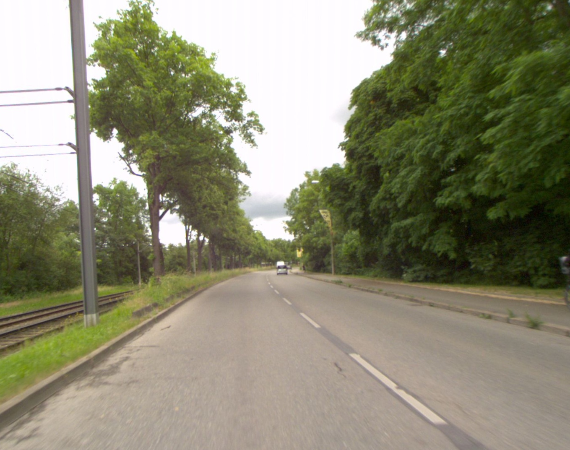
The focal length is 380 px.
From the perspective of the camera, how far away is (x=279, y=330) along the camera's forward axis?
1025 cm

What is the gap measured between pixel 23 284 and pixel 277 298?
2166cm

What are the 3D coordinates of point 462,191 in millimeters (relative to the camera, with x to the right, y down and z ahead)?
(6511, -1179, 15545)

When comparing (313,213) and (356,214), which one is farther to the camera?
(313,213)

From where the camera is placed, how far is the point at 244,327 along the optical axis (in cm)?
1031

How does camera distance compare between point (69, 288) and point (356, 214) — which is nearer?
point (356, 214)

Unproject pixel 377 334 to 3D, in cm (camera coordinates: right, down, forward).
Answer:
(223, 270, 951)

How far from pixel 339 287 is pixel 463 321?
17.4m

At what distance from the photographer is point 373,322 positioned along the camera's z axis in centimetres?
1122

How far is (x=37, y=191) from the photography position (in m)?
26.4

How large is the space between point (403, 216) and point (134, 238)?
43318mm

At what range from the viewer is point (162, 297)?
1453 cm

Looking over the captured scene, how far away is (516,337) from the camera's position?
29.1 ft

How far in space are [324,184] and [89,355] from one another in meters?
24.3

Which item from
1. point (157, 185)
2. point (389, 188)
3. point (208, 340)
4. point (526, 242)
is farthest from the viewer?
point (389, 188)

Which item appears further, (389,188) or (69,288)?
(69,288)

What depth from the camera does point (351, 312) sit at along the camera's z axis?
45.3 feet

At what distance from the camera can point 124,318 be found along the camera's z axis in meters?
10.9

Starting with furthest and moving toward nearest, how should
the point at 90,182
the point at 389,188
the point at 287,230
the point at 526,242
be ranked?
the point at 287,230 → the point at 389,188 → the point at 526,242 → the point at 90,182

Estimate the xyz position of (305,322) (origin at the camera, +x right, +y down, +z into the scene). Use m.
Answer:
(0.58, 2.99, 11.54)

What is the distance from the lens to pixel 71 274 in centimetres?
3541

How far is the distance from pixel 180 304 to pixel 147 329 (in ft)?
19.7

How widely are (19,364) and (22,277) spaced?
26026mm
